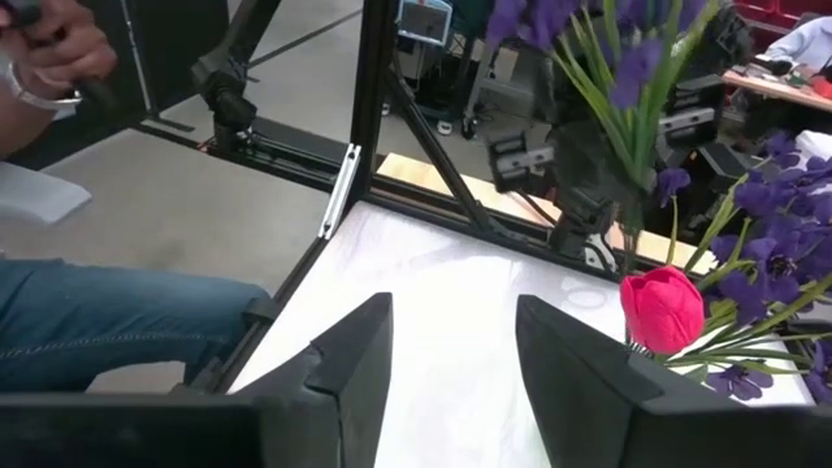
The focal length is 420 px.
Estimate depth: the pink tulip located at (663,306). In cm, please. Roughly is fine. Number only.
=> 19
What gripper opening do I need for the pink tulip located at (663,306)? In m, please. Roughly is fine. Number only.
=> 0.04
